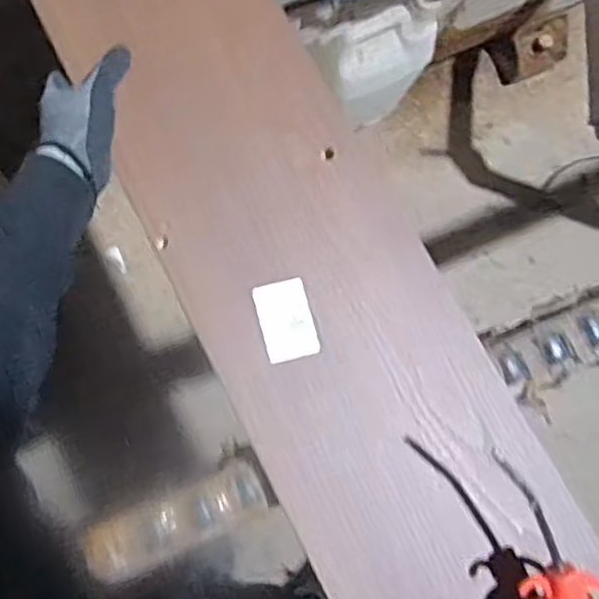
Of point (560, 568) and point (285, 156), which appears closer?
point (560, 568)

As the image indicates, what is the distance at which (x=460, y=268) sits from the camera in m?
1.603

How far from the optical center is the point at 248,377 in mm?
561

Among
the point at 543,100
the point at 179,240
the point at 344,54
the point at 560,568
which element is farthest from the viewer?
the point at 543,100

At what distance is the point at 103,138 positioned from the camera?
537mm

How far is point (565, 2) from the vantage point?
5.128 feet

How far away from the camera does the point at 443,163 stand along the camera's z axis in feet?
5.436

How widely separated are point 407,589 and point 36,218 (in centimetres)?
38.7

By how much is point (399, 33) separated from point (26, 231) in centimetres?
76.0

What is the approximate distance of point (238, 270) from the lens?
1.871 ft

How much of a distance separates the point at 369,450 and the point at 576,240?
1.327 metres

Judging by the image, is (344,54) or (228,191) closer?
(228,191)

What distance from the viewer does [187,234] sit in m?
0.570

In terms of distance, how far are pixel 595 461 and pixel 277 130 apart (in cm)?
126.9

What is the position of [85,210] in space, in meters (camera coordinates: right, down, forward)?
(-0.169, -0.070, 0.529)

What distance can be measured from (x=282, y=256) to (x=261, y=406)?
12.1 cm

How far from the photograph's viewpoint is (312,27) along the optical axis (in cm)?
107.9

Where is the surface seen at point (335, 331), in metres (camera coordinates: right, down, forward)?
(0.026, 0.024, 0.574)

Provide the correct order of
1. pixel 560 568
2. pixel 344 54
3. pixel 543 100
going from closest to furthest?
pixel 560 568 < pixel 344 54 < pixel 543 100

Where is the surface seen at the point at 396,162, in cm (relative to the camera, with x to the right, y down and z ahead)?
(21.4, -31.7, 162.6)

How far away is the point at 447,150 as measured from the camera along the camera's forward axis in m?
1.663

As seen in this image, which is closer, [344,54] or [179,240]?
[179,240]

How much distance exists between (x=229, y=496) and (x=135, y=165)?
0.281 m
